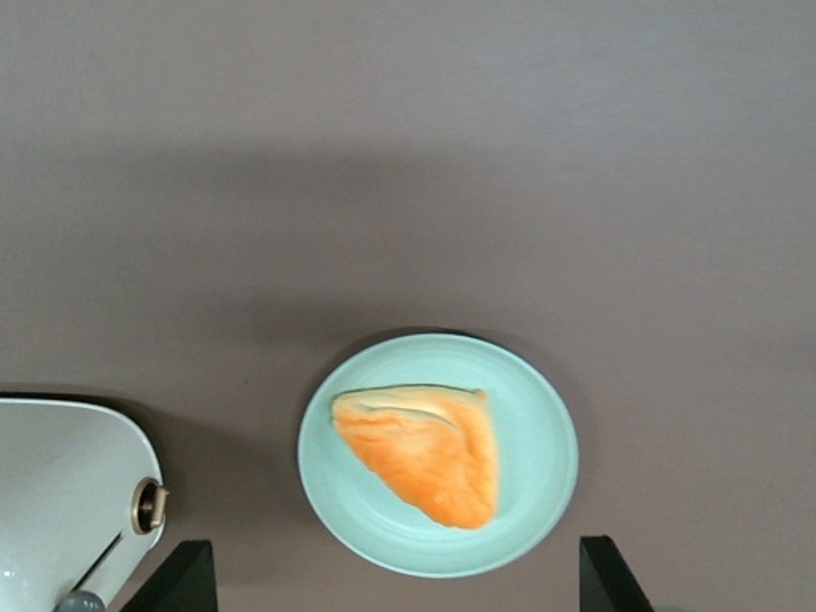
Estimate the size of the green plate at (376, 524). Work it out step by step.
Physical span: about 20.3 cm
Edges: (299, 455), (577, 455)
Apparent span = 577 - 299 = 278 px
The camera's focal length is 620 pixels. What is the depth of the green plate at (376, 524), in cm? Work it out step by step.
Depth = focal length * physical span / apparent span = 620 * 20.3 / 278 = 45.3 cm
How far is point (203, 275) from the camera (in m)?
0.432
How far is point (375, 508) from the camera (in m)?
0.480
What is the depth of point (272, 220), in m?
0.419
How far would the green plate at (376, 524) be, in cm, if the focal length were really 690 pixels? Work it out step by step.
Depth = focal length * physical span / apparent span = 690 * 20.3 / 278 = 50.4 cm
